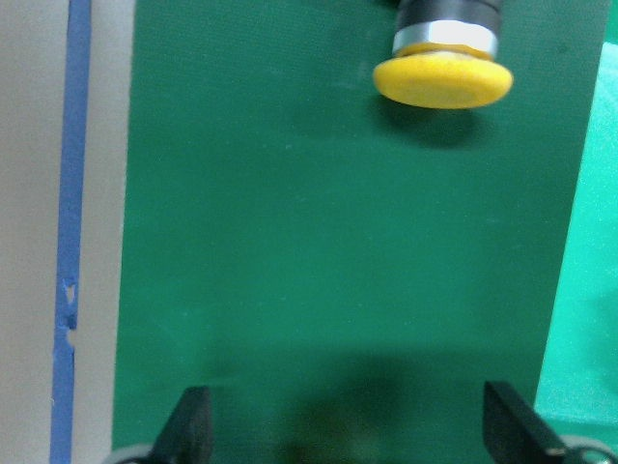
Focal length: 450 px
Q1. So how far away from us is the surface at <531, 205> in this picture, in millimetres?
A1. 153 millimetres

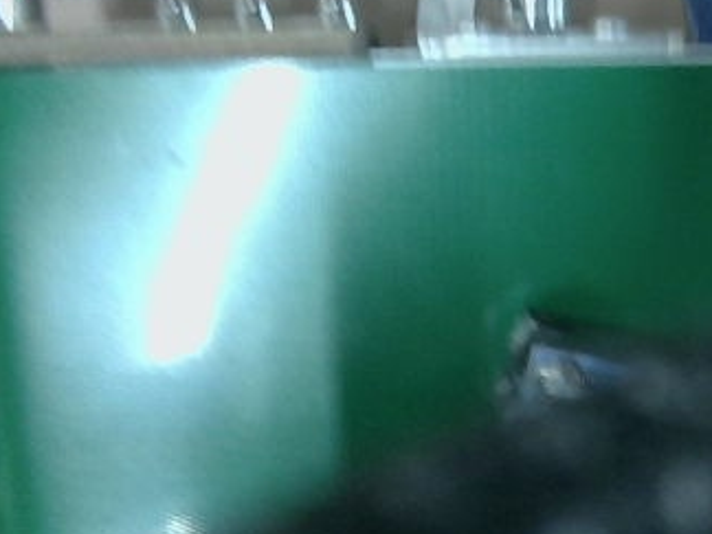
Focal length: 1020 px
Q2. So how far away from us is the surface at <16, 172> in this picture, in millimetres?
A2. 189 millimetres

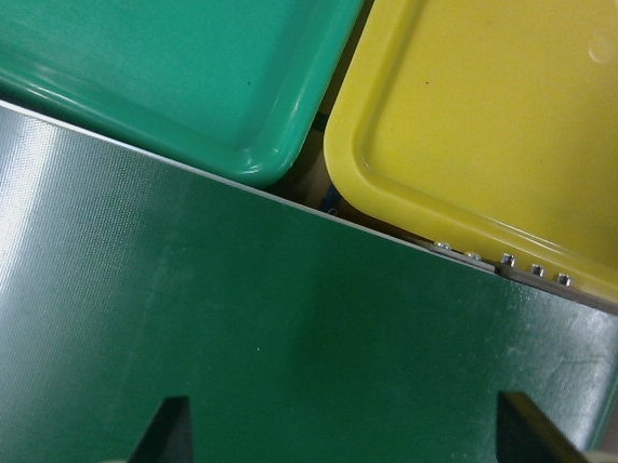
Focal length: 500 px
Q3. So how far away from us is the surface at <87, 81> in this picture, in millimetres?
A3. 259 millimetres

